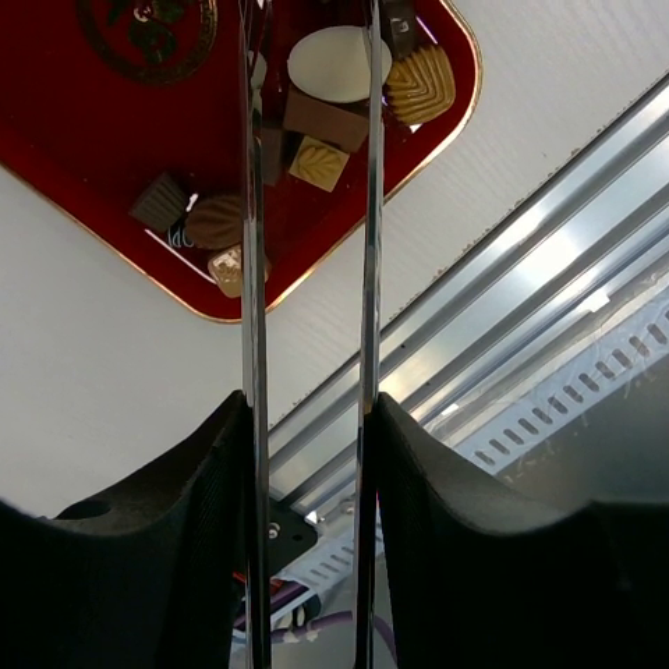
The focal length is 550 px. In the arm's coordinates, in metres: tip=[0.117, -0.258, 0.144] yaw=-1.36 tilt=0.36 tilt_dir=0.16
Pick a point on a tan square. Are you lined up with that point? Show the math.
Tan square: pixel (318, 163)
Going straight down, the gripper lands at: (306, 244)
Error right in the picture ≈ 0.005 m
Error up in the picture ≈ 0.040 m
Picture right, in the arm's axes = (cos(yaw), sin(yaw)) = (cos(-1.36), sin(-1.36)) = (0.209, -0.978)
Picture up, in the arm's axes = (-sin(yaw), cos(yaw)) = (0.978, 0.209)
Move = error right × picture right + error up × picture up = 0.005 × (0.209, -0.978) + 0.040 × (0.978, 0.209) = (0.040, 0.003) m
Goal = tip + move = (0.117, -0.258) + (0.040, 0.003) = (0.157, -0.255) m
Distance to move = √(0.040² + 0.003²) = 0.040 m
Lined up (within 0.02 m)? 0.040 ≥ 0.02, so no
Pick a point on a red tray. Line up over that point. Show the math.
Red tray: pixel (16, 75)
Going straight down, the gripper lands at: (306, 244)
Error right in the picture ≈ -0.119 m
Error up in the picture ≈ 0.073 m
Picture right, in the arm's axes = (cos(yaw), sin(yaw)) = (cos(-1.36), sin(-1.36)) = (0.209, -0.978)
Picture up, in the arm's axes = (-sin(yaw), cos(yaw)) = (0.978, 0.209)
Move = error right × picture right + error up × picture up = -0.119 × (0.209, -0.978) + 0.073 × (0.978, 0.209) = (0.047, 0.132) m
Goal = tip + move = (0.117, -0.258) + (0.047, 0.132) = (0.164, -0.126) m
Distance to move = √(0.047² + 0.132²) = 0.140 m
Lined up before moving (within 0.02 m)? 0.140 ≥ 0.02, so no
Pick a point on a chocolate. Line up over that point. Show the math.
Chocolate: pixel (331, 124)
Going straight down, the gripper lands at: (306, 244)
Error right in the picture ≈ 0.010 m
Error up in the picture ≈ 0.055 m
Picture right, in the arm's axes = (cos(yaw), sin(yaw)) = (cos(-1.36), sin(-1.36)) = (0.209, -0.978)
Picture up, in the arm's axes = (-sin(yaw), cos(yaw)) = (0.978, 0.209)
Move = error right × picture right + error up × picture up = 0.010 × (0.209, -0.978) + 0.055 × (0.978, 0.209) = (0.056, 0.002) m
Goal = tip + move = (0.117, -0.258) + (0.056, 0.002) = (0.173, -0.256) m
Distance to move = √(0.056² + 0.002²) = 0.056 m
Lined up before moving (within 0.02 m)? 0.056 ≥ 0.02, so no
